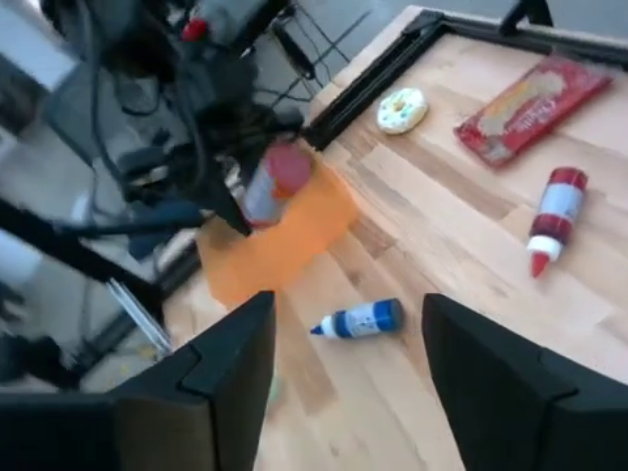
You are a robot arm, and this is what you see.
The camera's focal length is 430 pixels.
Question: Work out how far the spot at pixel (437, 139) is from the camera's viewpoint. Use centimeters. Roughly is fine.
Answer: 62

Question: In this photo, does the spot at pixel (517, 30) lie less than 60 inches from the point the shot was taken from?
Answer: Yep

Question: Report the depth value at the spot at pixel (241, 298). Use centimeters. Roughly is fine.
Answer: 64

